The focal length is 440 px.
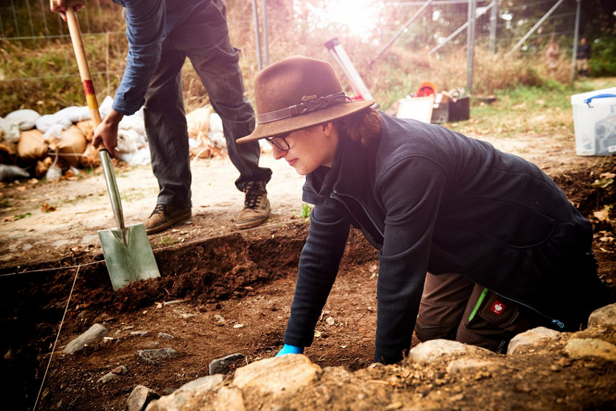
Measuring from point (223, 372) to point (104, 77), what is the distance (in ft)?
24.2

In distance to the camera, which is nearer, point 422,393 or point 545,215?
point 422,393

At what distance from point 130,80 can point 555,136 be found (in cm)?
517

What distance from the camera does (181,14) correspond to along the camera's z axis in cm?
281

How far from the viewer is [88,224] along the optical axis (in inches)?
138

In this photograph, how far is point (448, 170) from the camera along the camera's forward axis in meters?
1.44

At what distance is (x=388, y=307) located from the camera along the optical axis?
1.40 m

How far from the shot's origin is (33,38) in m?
7.20

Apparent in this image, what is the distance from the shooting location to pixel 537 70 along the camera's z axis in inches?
406

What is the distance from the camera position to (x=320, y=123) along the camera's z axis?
1.40m

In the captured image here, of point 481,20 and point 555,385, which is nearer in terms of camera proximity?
point 555,385

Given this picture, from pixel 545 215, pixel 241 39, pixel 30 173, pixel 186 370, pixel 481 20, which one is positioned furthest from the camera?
pixel 481 20

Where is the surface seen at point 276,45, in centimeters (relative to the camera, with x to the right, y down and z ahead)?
(-67, -340, 924)

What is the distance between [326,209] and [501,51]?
1040 cm

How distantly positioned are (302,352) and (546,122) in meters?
6.30

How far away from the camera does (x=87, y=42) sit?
8.22 meters

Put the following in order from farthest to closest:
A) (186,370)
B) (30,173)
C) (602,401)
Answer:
1. (30,173)
2. (186,370)
3. (602,401)

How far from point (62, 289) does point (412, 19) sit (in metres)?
8.73

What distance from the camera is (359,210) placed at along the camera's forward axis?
1.64m

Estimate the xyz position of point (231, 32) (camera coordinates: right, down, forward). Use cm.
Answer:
(-150, -337, 849)

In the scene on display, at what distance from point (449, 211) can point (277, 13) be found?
9735mm

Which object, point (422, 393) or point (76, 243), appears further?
point (76, 243)

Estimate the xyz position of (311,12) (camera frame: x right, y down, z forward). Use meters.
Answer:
(0.08, -4.64, 10.48)
